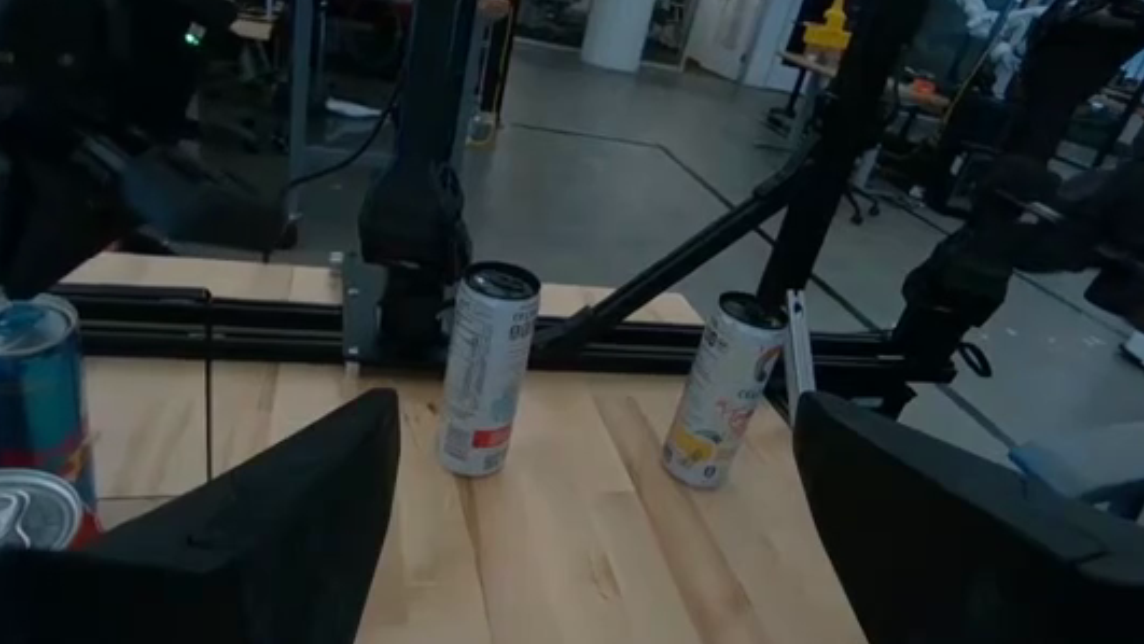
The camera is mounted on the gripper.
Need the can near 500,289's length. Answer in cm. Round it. around 16 cm
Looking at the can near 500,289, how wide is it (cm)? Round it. around 5 cm
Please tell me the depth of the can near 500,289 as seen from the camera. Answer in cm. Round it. around 47 cm
